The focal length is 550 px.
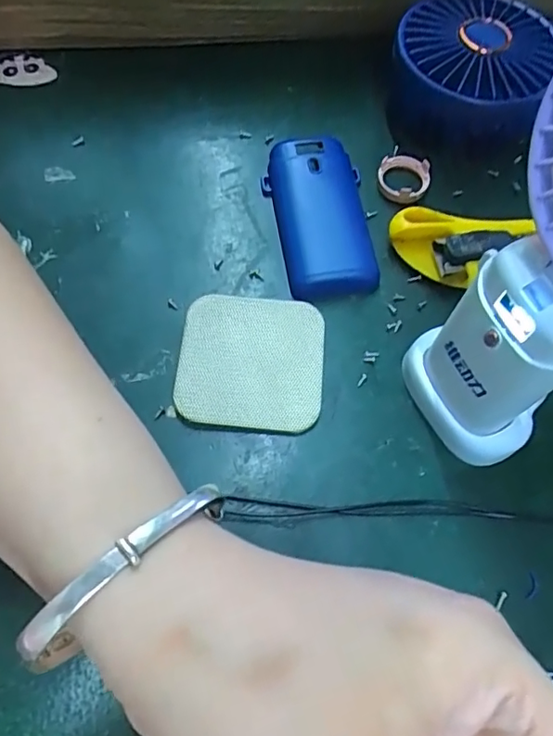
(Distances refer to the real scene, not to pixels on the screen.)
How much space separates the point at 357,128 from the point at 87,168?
15.4cm

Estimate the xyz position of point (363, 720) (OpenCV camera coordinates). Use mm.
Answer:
(17, 70, 111)

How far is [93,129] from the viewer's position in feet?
1.032

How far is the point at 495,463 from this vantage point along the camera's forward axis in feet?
0.791

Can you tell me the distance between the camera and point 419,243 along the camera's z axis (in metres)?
0.278

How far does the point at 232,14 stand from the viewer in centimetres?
30.8

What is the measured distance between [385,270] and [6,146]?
21.8cm

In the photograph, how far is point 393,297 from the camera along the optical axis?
10.78 inches

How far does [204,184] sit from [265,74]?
92 mm

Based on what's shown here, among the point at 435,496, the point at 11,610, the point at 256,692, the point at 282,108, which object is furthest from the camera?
the point at 282,108

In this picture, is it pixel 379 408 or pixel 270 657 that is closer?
pixel 270 657

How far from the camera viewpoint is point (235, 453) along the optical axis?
0.789ft

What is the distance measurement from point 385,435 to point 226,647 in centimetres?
14.5

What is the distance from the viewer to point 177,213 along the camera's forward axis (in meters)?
0.286

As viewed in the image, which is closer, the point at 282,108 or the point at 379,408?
the point at 379,408

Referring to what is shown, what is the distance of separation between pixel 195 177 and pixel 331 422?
5.95 inches

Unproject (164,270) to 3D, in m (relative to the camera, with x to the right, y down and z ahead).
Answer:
(-0.055, -0.048, 0.271)

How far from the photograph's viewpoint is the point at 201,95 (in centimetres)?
32.4

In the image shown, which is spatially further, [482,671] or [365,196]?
[365,196]

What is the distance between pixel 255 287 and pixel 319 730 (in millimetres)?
201

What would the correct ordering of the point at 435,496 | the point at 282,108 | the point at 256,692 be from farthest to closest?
the point at 282,108
the point at 435,496
the point at 256,692

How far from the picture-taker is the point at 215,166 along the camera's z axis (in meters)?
0.299

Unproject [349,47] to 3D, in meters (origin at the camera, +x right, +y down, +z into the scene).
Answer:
(0.043, -0.191, 0.331)
